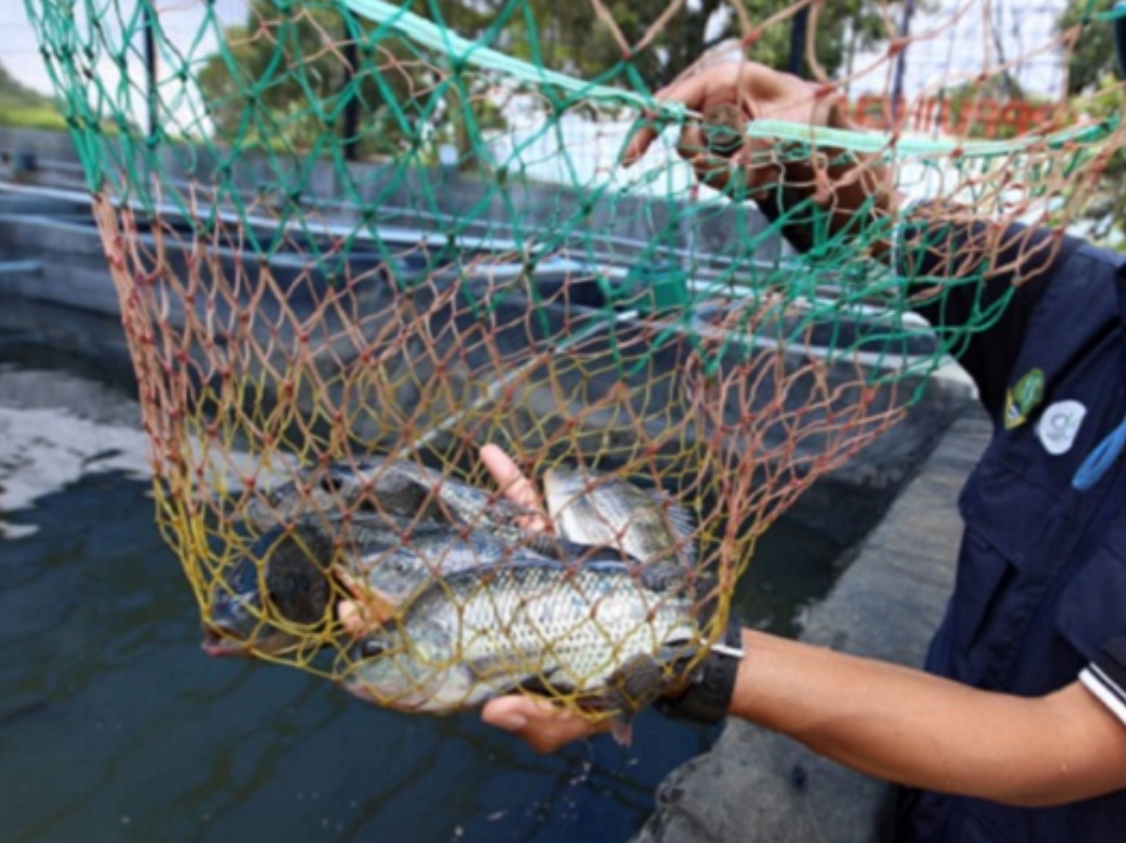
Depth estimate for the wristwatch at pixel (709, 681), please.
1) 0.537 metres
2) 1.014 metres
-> 1
